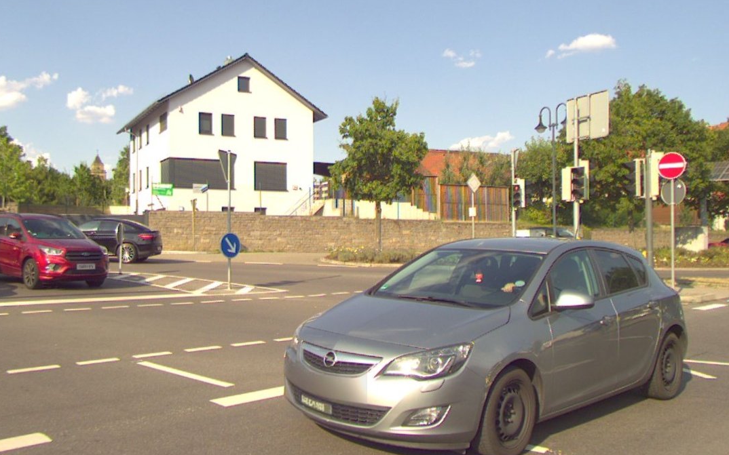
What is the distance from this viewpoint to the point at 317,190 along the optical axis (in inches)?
1785

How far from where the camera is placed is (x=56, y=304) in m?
11.5

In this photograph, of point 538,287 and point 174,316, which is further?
point 174,316

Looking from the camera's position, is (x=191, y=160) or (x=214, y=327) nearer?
(x=214, y=327)

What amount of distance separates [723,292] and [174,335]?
46.7 feet

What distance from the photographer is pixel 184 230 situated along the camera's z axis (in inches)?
1405

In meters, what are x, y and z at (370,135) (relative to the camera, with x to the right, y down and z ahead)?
(0.18, -3.57, 27.49)

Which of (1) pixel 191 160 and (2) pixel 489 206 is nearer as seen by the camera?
(1) pixel 191 160

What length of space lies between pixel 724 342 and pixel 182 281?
38.9 feet

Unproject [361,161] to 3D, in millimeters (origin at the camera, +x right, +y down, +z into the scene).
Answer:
(-195, -2684, 28641)

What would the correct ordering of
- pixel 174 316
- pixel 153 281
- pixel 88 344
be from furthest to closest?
pixel 153 281
pixel 174 316
pixel 88 344

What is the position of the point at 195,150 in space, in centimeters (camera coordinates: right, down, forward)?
(-1052, -466, 4104)

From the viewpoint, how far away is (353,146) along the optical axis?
94.7 ft

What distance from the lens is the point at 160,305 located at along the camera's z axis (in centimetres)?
1186

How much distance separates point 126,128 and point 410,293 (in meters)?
45.4

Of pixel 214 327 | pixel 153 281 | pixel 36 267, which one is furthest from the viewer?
pixel 153 281

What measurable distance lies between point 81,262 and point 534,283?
11.8 meters

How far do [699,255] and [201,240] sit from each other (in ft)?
73.7

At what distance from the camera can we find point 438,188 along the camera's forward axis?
159 ft

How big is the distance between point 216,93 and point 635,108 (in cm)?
2350

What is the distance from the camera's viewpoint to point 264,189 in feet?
143

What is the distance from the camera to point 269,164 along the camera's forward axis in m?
43.8

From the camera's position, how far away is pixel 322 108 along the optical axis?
148 ft
